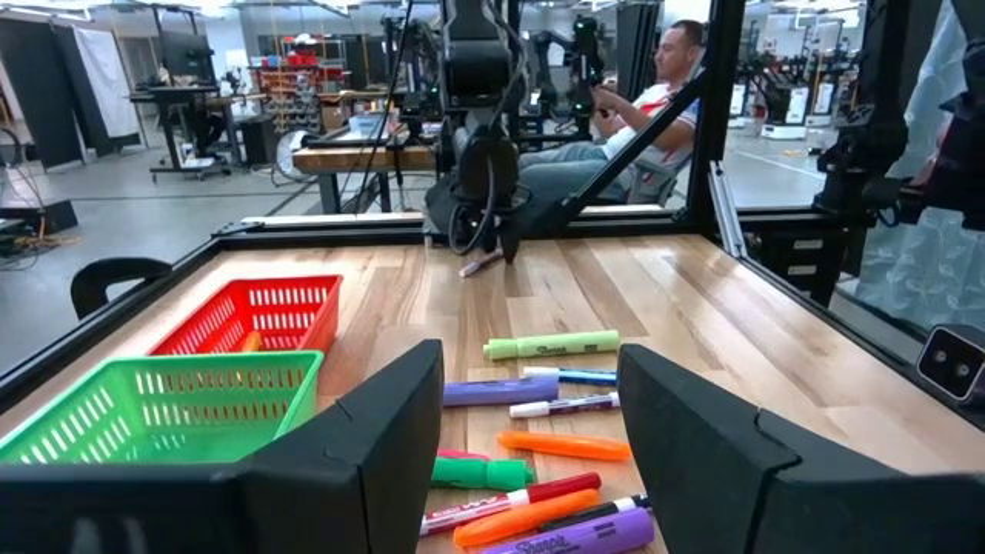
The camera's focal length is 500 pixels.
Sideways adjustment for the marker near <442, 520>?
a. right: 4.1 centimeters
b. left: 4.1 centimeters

b.

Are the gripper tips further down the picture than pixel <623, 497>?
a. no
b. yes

a.

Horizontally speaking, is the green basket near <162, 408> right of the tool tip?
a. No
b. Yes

a.

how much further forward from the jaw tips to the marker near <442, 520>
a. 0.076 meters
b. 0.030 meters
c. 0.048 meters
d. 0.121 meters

d.

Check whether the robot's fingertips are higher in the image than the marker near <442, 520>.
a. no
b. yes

b.

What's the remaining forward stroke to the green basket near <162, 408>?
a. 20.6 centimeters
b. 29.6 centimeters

a.

